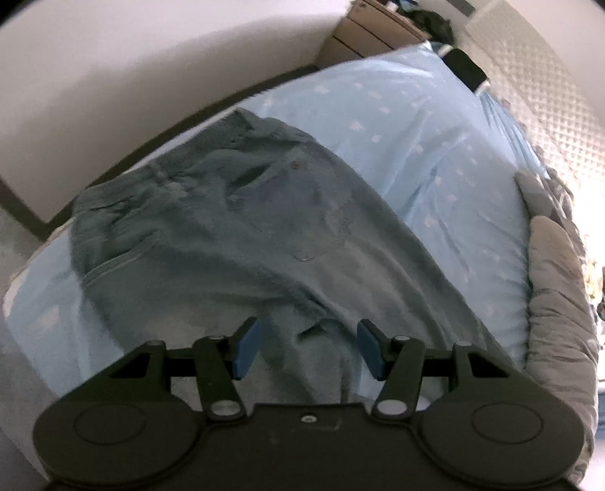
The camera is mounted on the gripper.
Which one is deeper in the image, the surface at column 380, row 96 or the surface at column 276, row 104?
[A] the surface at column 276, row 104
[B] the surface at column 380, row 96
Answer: [B]
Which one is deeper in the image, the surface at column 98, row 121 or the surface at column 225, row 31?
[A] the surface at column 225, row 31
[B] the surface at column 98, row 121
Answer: [A]
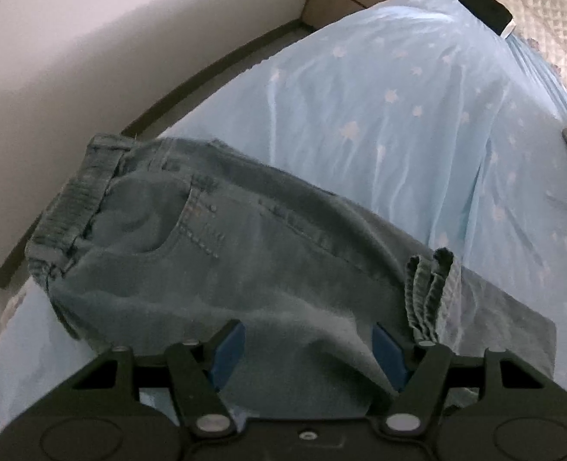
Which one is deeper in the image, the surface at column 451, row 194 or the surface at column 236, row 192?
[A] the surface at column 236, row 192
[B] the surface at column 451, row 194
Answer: [B]
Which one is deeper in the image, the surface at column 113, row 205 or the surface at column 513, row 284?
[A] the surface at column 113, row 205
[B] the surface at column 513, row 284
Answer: [B]
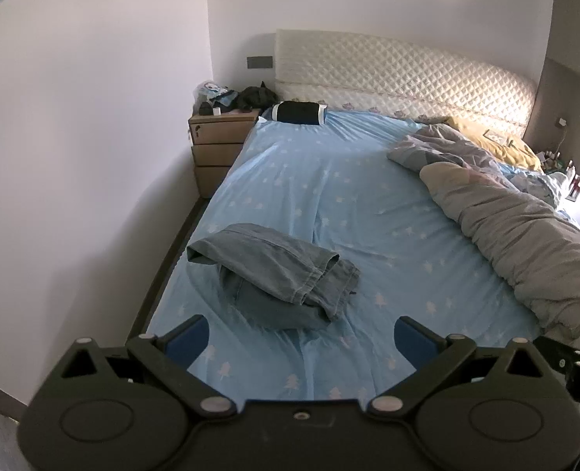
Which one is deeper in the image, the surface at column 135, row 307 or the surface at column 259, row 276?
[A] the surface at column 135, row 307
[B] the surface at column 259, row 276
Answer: [A]
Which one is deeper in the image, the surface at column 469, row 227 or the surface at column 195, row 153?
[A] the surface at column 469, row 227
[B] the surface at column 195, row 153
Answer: [B]
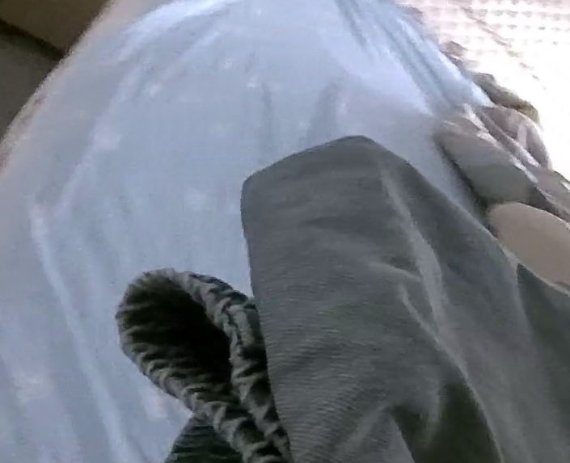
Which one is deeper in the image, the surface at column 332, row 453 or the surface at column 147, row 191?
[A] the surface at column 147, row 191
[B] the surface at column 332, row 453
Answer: [A]
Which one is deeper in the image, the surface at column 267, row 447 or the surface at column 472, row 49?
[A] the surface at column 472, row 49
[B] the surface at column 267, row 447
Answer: [A]
